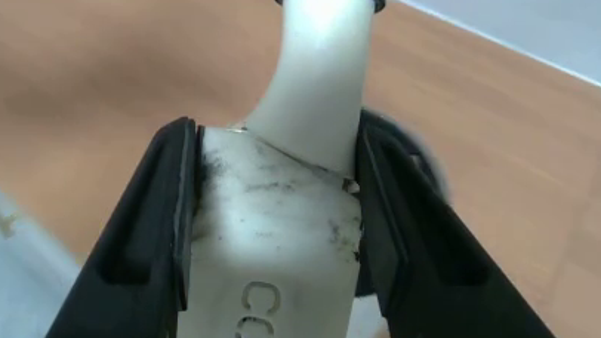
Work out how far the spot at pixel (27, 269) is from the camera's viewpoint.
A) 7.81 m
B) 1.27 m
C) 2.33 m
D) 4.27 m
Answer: B) 1.27 m
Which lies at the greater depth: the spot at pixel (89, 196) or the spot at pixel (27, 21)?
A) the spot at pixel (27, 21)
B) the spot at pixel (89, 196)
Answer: A) the spot at pixel (27, 21)
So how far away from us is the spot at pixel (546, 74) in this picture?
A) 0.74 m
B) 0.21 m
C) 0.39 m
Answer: A) 0.74 m
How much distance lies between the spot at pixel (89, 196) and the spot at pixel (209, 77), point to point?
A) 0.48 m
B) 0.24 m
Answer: B) 0.24 m
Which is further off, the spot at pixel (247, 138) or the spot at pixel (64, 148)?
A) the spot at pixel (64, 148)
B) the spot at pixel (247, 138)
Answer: A) the spot at pixel (64, 148)
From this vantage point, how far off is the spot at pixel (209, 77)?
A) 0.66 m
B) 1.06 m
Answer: A) 0.66 m
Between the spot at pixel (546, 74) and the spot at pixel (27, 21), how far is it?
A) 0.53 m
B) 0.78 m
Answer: B) 0.78 m
